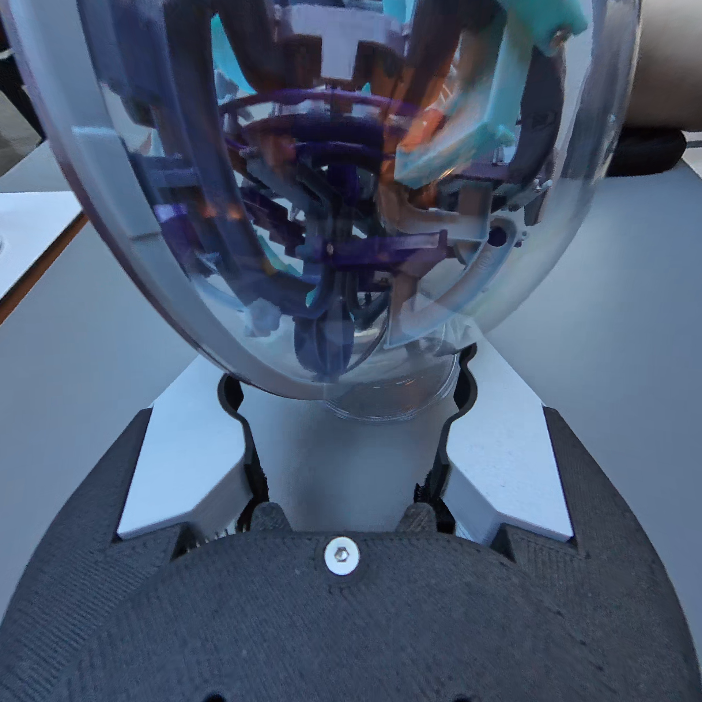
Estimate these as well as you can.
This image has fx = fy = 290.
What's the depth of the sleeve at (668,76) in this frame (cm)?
approx. 23.2 centimeters
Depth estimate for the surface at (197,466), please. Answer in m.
approx. 0.069 meters
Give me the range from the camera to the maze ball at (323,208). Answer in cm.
approx. 7.1 centimeters
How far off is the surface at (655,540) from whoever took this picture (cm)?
approx. 13.3 centimeters
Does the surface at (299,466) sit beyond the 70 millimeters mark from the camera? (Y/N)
Y
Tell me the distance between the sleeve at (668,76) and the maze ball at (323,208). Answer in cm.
approx. 35.3 centimeters
